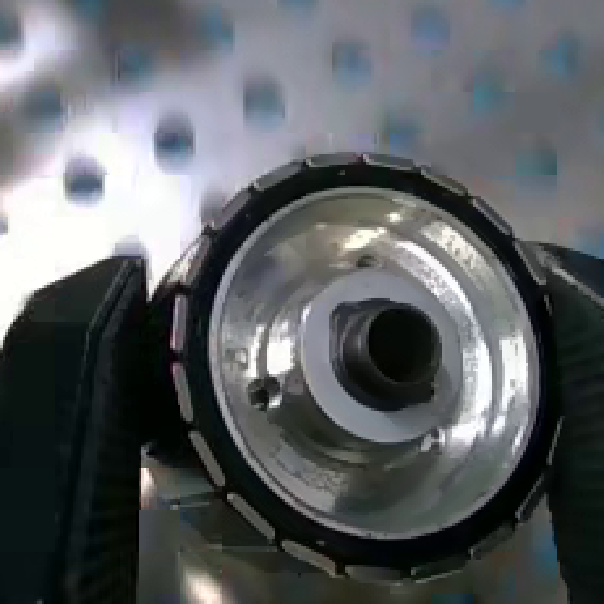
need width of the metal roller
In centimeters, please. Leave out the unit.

3.5

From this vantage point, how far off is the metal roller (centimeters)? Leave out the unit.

8.8

